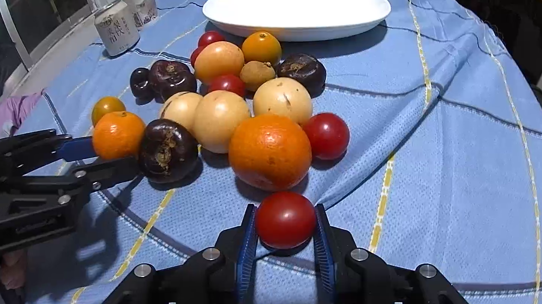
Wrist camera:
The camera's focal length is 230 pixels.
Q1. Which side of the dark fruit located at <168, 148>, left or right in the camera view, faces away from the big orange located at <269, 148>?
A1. Left

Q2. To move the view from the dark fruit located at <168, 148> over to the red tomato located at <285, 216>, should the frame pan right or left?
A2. Right

